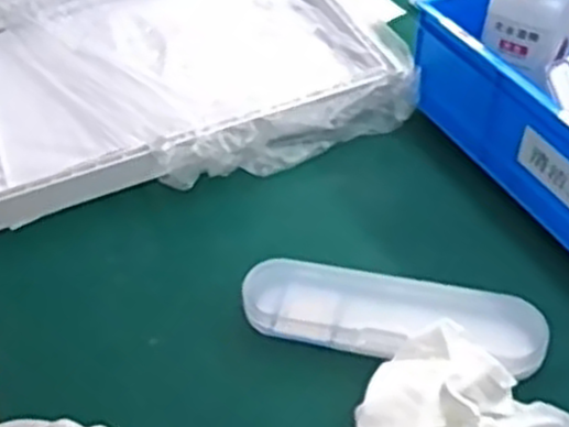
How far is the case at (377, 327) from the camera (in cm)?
50.9
